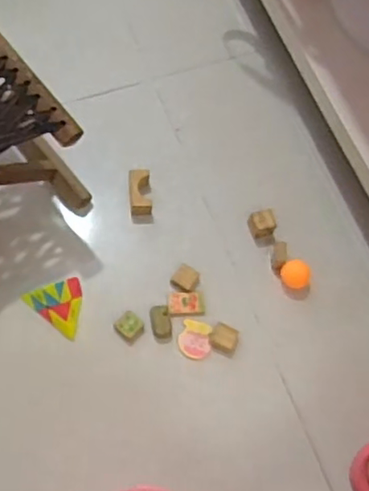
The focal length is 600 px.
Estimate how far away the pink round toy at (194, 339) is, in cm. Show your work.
Opposite edges: (194, 318), (194, 360)
Real size ≈ 5.7 cm
Apparent size = 360 - 318 = 42 px
Distance from the camera = focal length * real size / apparent size = 600 * 5.7 / 42 = 81.4 cm
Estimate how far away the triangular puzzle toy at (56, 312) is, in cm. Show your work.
Opposite edges: (70, 277), (70, 340)
Real size ≈ 8.5 cm
Apparent size = 340 - 277 = 63 px
Distance from the camera = focal length * real size / apparent size = 600 * 8.5 / 63 = 81.0 cm
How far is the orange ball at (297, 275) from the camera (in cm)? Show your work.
Opposite edges: (295, 258), (295, 291)
Real size ≈ 4.6 cm
Apparent size = 291 - 258 = 33 px
Distance from the camera = focal length * real size / apparent size = 600 * 4.6 / 33 = 83.6 cm
